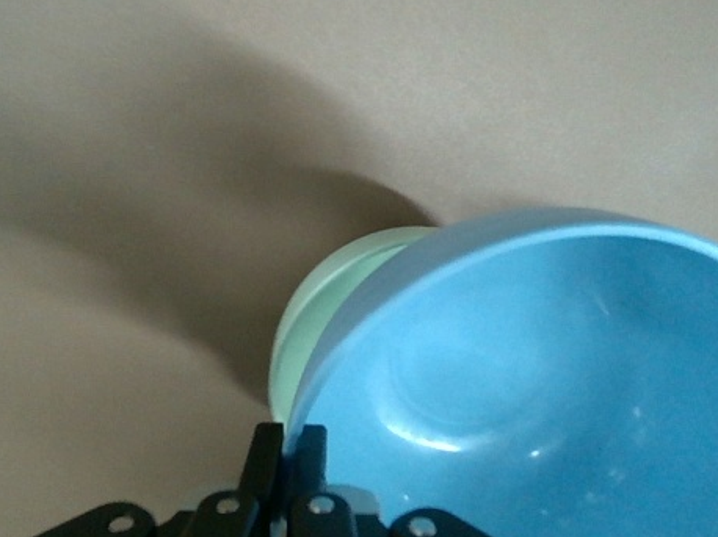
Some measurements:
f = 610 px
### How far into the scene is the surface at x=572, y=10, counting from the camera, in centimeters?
28.2

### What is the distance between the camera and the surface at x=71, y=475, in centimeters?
30.8

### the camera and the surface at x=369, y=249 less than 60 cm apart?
Yes.

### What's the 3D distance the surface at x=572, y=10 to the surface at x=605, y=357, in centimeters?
17.1

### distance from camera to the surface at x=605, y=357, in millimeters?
199

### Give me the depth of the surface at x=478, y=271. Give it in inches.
7.3

